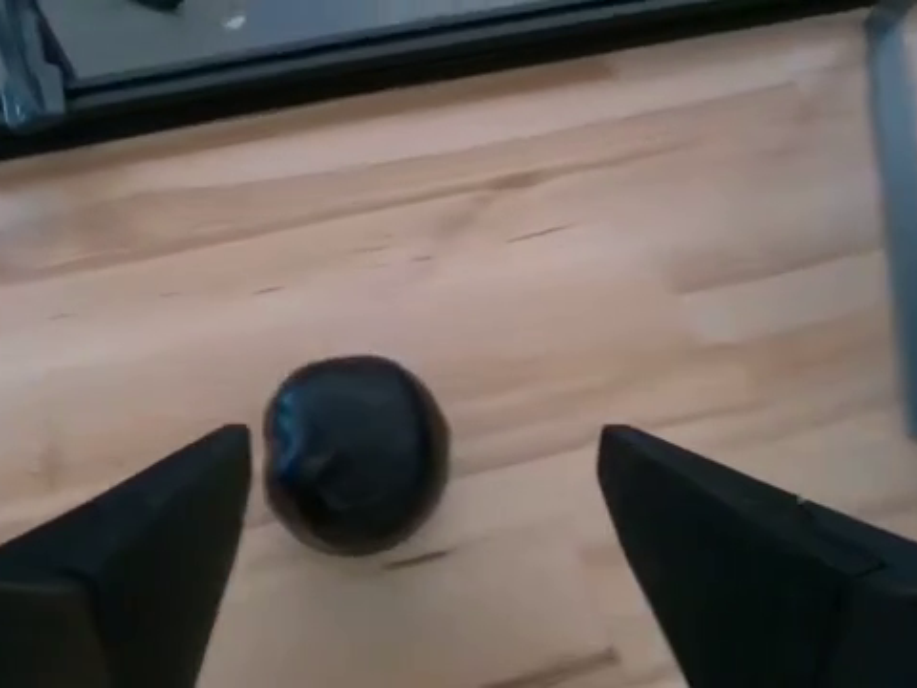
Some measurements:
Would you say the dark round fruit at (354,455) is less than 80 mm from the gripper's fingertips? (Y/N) Y
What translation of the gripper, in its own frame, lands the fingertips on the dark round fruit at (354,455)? 15 mm left, 27 mm down, 48 mm forward
